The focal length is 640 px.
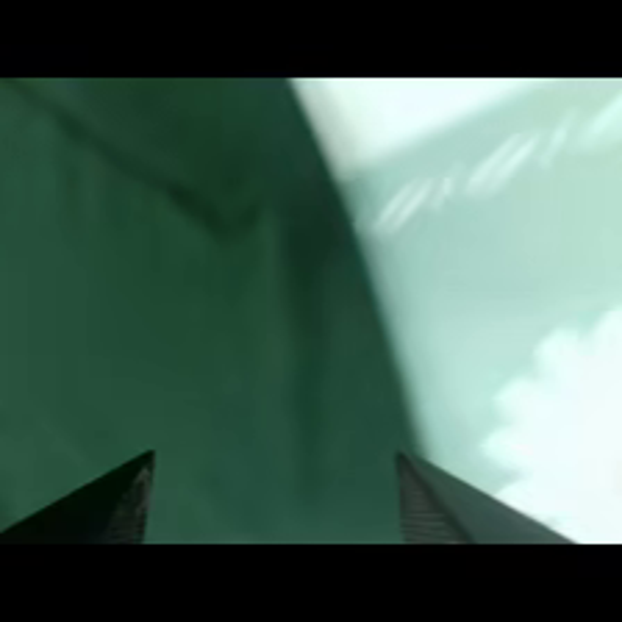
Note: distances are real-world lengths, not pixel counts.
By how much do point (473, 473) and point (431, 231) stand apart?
0.090 m

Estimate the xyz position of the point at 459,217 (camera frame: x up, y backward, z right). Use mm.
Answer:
(42, -208, 62)

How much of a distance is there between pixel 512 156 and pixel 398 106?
4.1 cm

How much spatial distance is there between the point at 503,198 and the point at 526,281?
27 millimetres

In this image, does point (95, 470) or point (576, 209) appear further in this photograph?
point (95, 470)

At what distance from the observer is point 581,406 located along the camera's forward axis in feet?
0.666

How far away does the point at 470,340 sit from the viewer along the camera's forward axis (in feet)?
0.718

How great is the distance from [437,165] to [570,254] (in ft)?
0.164

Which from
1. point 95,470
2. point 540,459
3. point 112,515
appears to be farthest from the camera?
point 95,470

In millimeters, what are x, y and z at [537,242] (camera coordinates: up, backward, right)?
(31, -195, 82)

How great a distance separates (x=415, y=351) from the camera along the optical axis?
0.233 metres

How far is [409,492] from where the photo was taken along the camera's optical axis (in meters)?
0.182

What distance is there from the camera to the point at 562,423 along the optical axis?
208 mm

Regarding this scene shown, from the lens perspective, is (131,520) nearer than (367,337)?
Yes

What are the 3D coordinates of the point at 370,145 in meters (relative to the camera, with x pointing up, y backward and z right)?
(0.068, -0.218, 0.034)

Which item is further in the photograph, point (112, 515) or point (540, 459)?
point (540, 459)

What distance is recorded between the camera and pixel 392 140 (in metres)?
0.213

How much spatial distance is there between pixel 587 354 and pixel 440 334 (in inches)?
1.86

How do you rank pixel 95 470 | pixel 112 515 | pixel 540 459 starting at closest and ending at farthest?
pixel 112 515 < pixel 540 459 < pixel 95 470

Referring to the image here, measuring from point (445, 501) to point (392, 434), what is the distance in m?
0.092

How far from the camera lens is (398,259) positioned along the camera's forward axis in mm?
225

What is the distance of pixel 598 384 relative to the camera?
19.8 centimetres

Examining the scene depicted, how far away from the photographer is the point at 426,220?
0.215 m
